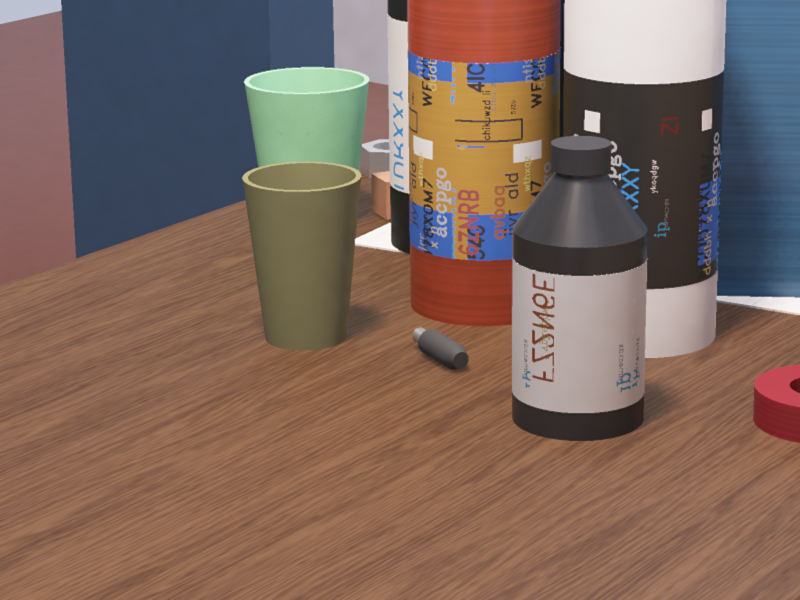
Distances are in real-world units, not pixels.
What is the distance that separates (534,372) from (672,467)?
8.6 centimetres

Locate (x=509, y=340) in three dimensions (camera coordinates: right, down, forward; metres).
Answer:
(0.062, 0.023, 1.279)

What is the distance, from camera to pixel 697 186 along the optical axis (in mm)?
1226

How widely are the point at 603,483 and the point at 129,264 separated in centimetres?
46.0

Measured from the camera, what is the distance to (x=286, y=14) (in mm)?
3552

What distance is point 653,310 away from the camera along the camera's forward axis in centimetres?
123.8

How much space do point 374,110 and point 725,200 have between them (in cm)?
460.6

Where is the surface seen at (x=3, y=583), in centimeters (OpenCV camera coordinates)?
(-17.2, 12.3, 97.5)

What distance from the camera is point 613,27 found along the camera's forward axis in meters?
1.196

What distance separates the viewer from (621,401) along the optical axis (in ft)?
3.701

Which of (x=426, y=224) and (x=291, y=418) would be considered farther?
(x=426, y=224)

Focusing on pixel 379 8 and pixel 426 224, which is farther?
pixel 379 8

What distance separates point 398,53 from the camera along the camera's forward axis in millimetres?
1409

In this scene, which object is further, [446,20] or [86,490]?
[446,20]

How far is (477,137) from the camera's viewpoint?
4.165 ft

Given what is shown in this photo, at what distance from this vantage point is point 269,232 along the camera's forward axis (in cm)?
124.3

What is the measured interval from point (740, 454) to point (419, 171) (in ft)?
0.946
